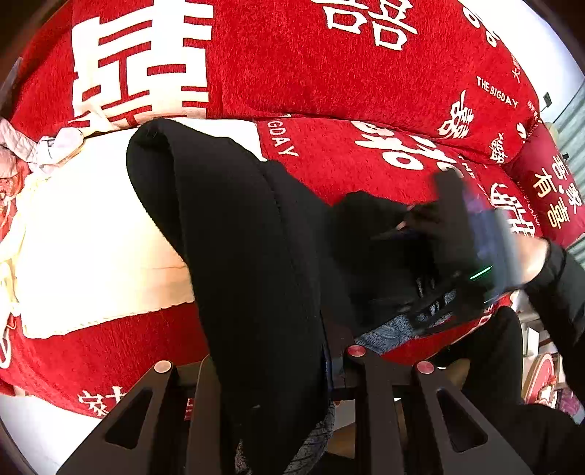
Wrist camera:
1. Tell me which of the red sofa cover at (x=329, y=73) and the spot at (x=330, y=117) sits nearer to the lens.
The red sofa cover at (x=329, y=73).
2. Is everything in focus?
No, the area around the hand on the right is blurred, while most of the scene is fairly sharp.
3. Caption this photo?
A gripper holds up dark fabric over a red sofa cover with white lettering.
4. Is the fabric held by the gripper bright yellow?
No, it's black.
